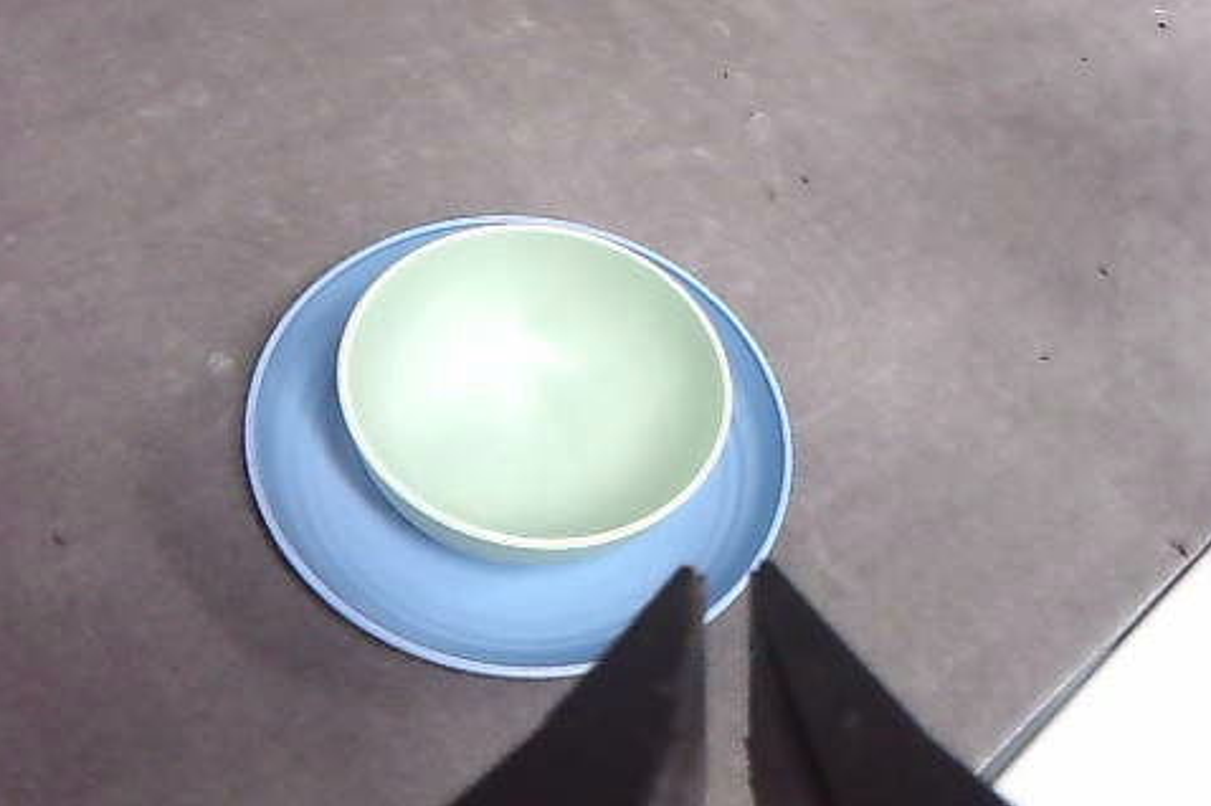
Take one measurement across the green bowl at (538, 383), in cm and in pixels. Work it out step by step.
Real size ≈ 13.8 cm
Edge pixels: (350, 433), (719, 341)
Apparent size = √((719 − 350)² + (433 − 341)²) = 380 px
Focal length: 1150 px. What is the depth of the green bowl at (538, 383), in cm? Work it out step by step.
Depth = focal length × real size ÷ apparent size = 1150 × 13.8 ÷ 380 = 41.8 cm
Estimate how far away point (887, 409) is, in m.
0.502
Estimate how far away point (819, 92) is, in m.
0.627
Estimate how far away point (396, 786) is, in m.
0.361
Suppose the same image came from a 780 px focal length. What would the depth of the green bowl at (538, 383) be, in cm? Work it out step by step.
Depth = focal length × real size ÷ apparent size = 780 × 13.8 ÷ 380 = 28.3 cm
